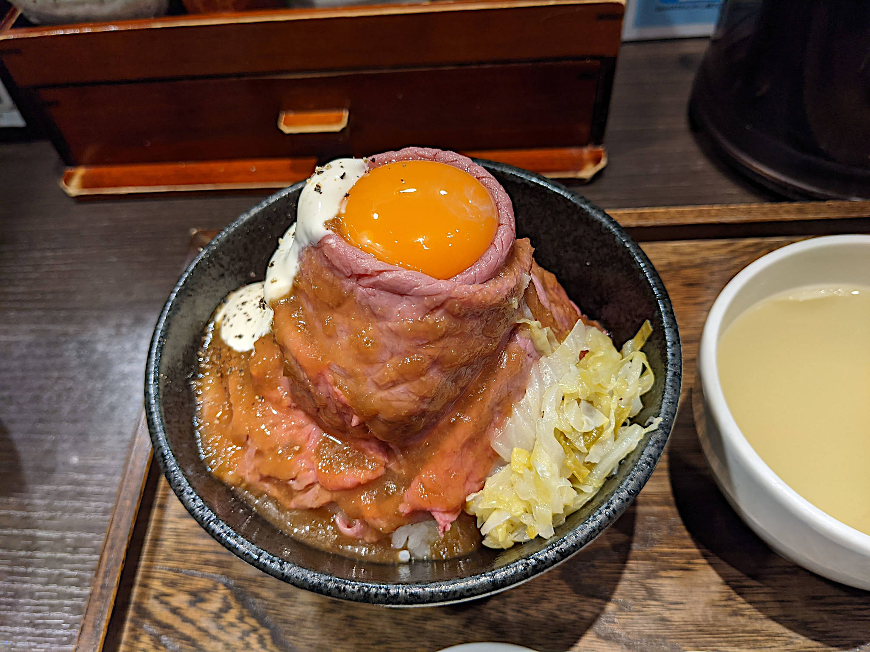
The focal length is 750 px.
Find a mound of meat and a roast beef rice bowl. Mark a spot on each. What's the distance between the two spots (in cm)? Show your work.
Mound of meat: pixel (382, 377), depth ~ 20.8 cm
Roast beef rice bowl: pixel (412, 370), depth ~ 20.6 cm
Difference in the image plane ~ 0.9 cm
Depth difference = 20.8 - 20.6 = 0.2 cm
Total distance = sqrt(difference in the image plane**2 + depth difference**2) = sqrt(0.9**2 + 0.2**2) = 0.9 cm
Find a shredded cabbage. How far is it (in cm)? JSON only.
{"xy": [563, 433], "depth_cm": 22.5}
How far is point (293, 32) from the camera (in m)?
0.31
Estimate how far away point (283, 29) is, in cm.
31.1
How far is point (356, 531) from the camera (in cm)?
22.6
